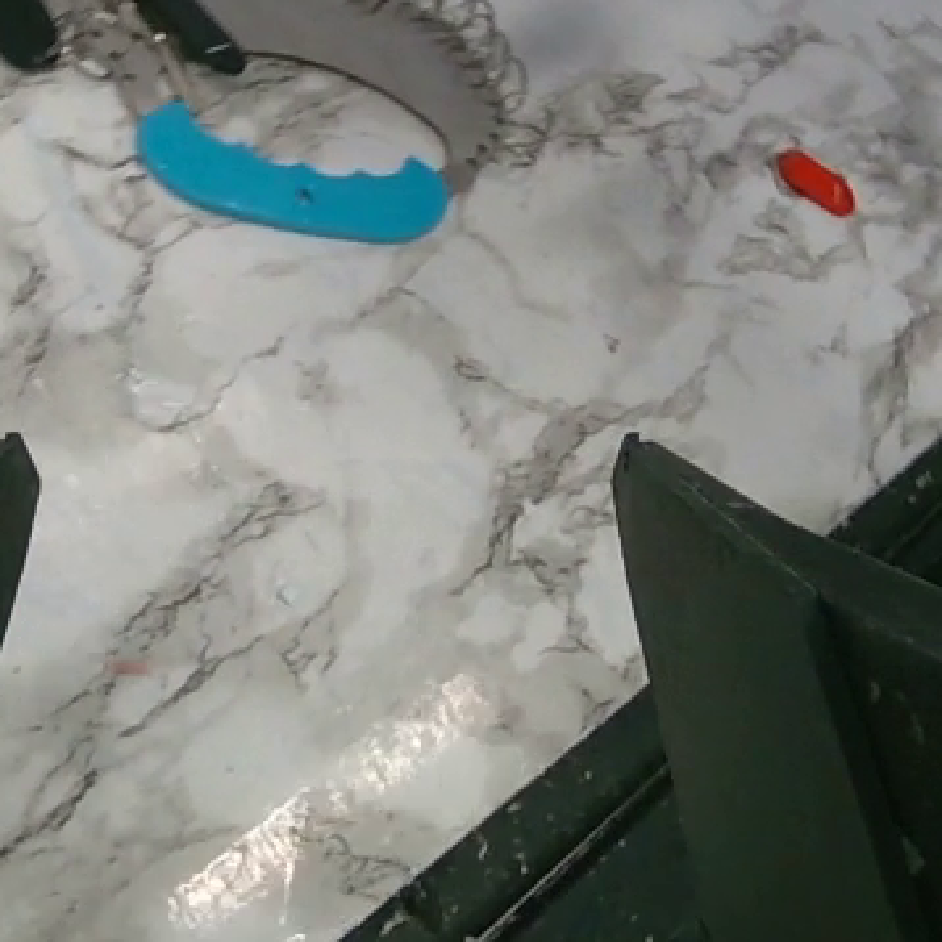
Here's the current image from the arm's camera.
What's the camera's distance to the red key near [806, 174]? 19.6 inches
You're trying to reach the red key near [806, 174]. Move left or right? right
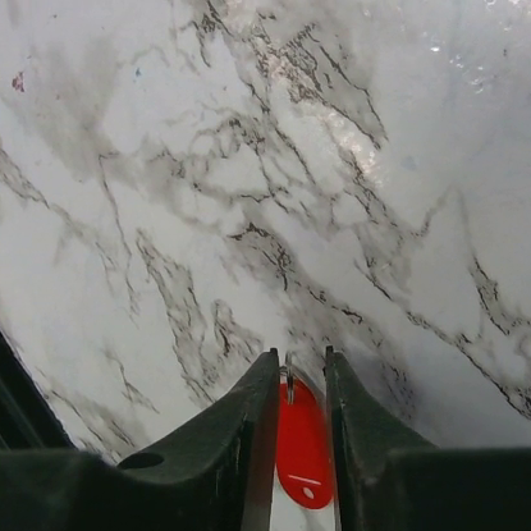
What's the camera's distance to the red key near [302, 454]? 6.7 inches
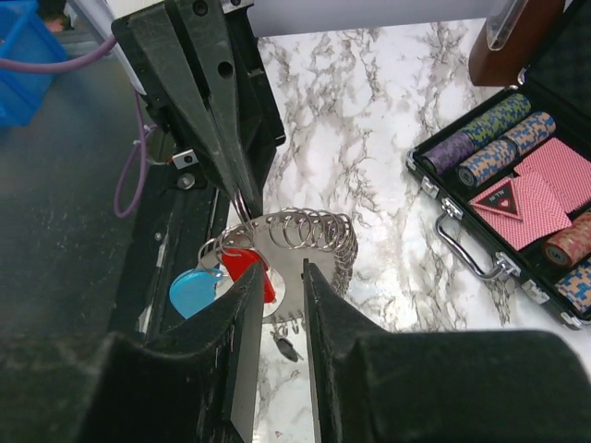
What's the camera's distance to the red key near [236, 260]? 7.3 inches
